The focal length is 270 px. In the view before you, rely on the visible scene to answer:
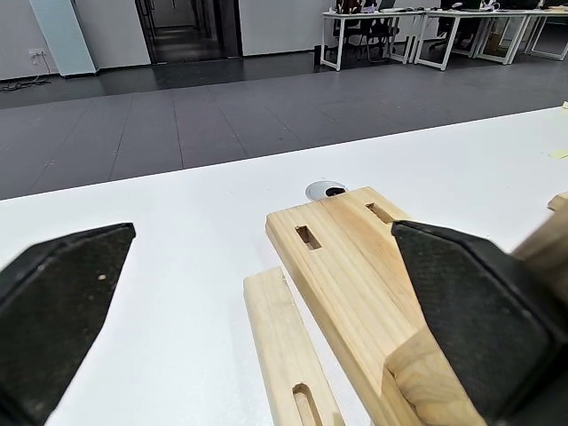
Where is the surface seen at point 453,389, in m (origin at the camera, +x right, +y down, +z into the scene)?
(0.089, 0.086, 0.138)

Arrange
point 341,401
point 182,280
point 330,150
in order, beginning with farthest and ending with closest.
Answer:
point 330,150 > point 182,280 > point 341,401

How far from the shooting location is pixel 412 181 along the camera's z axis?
0.413 meters

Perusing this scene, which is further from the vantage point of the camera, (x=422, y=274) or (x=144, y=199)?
(x=144, y=199)

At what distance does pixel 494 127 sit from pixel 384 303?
23.21 inches

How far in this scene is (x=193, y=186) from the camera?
1.339ft

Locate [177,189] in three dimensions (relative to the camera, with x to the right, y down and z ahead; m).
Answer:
(-0.153, -0.049, 0.404)

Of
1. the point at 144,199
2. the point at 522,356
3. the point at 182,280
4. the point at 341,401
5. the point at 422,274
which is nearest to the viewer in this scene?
the point at 522,356

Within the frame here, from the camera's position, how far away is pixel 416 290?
87mm

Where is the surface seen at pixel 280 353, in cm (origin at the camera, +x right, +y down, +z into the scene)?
(0.0, 9.3, 19.0)

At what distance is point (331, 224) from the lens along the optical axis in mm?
295

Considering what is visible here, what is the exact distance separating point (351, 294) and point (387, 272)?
0.136 ft

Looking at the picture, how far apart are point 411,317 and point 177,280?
21.2 cm

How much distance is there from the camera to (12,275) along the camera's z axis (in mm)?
57

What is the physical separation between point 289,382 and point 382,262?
0.132 metres

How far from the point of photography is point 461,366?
6.5 centimetres

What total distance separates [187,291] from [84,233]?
193 millimetres

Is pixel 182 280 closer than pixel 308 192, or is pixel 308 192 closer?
pixel 182 280

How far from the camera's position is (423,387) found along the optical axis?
0.152 metres

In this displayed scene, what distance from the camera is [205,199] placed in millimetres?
383

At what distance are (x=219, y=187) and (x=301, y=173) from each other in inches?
5.25

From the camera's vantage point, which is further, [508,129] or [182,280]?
[508,129]

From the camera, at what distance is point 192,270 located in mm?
278
